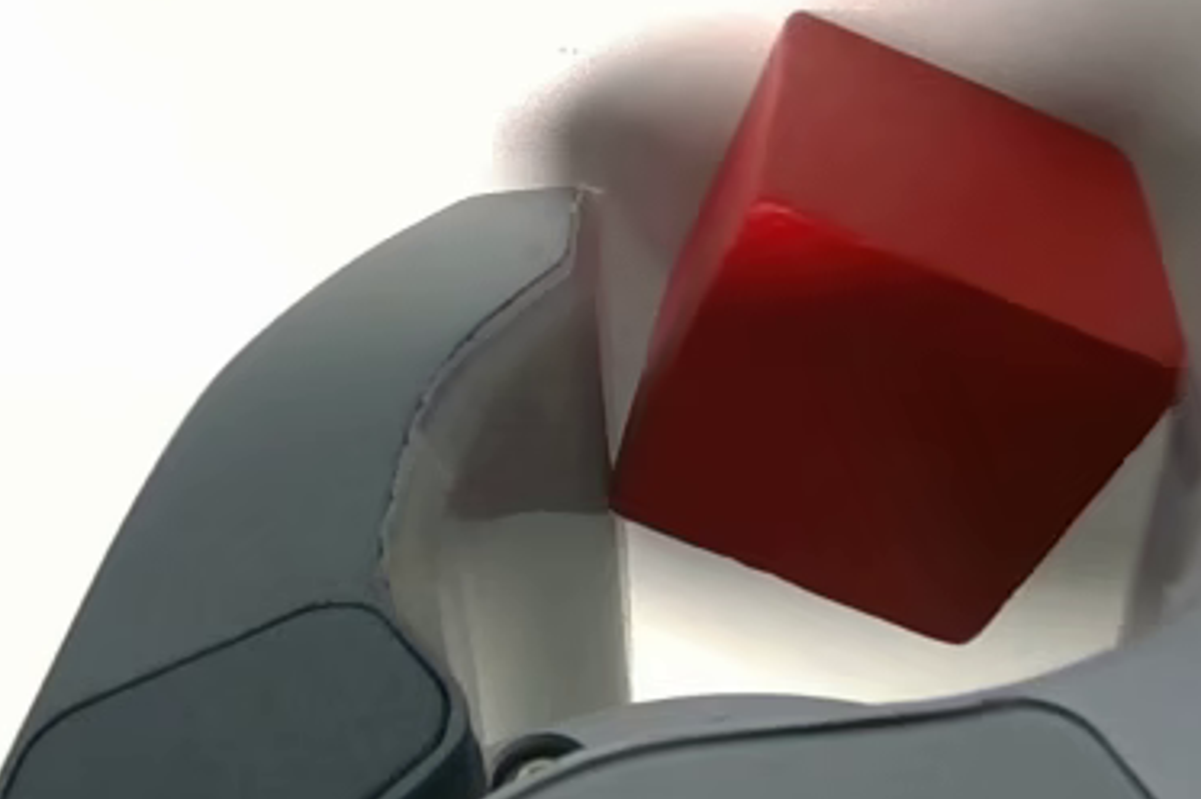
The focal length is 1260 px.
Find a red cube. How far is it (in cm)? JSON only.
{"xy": [922, 339], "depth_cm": 10.5}
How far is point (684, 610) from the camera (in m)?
0.193
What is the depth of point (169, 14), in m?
0.149
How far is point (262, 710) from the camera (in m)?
0.070
